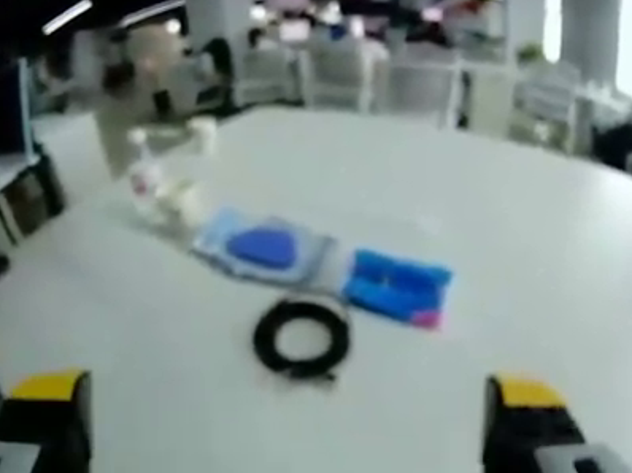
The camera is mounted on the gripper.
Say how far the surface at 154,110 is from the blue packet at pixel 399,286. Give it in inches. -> Roughly 210.7 inches in a straight line.
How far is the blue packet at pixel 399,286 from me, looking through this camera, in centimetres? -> Roughly 41.3 centimetres.
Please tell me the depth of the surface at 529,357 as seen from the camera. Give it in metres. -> The depth is 0.323 metres.
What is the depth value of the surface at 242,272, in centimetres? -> It's roughly 45.6 centimetres from the lens.
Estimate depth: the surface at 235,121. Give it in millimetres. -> Somewhere near 1111 millimetres.
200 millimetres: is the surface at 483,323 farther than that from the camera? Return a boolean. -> true
